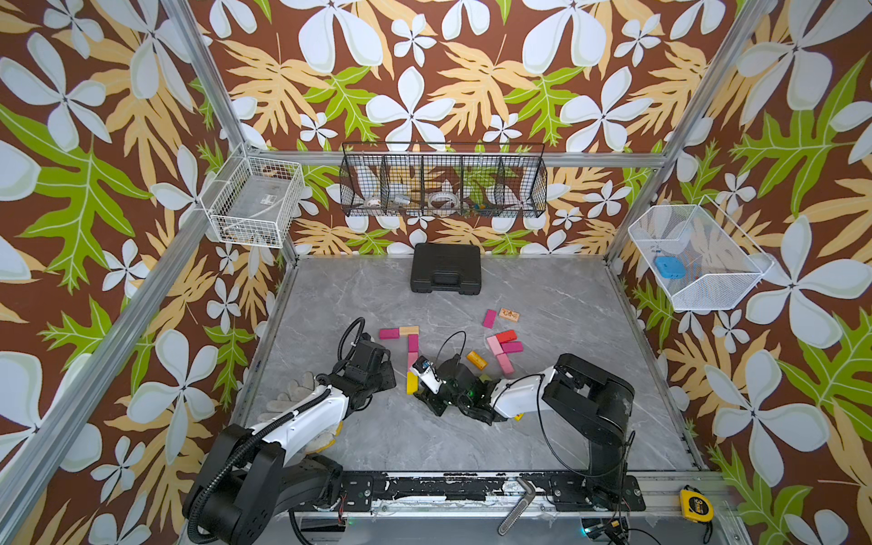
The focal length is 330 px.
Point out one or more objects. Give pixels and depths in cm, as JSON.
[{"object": "yellow tape measure", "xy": [695, 506], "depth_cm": 72.1}, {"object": "magenta block", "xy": [507, 347], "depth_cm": 102.6}, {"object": "white mesh basket", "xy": [702, 260], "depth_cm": 83.0}, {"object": "white wire basket", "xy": [249, 200], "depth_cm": 86.4}, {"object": "monkey picture wood block", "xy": [505, 313], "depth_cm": 105.9}, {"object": "black plastic tool case", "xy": [465, 260], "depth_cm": 116.9}]
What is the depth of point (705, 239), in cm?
82.3
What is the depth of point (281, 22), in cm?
71.5
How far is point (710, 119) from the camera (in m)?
0.824
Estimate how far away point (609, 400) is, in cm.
50.4
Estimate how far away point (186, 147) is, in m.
0.733
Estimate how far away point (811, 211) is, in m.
0.588
